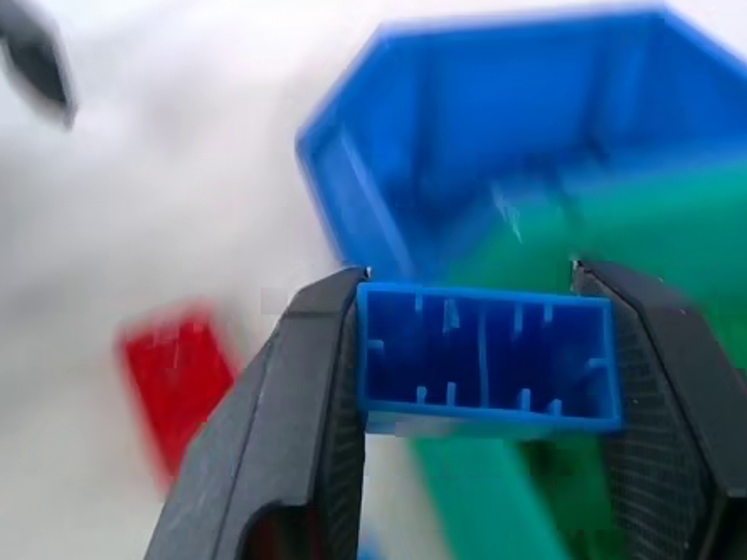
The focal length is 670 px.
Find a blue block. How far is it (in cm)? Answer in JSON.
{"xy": [455, 360], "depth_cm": 8.3}
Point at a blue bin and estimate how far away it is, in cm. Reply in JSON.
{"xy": [451, 125], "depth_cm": 30.8}
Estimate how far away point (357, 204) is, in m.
0.241
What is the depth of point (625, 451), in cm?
7.7
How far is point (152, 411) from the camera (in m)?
0.208
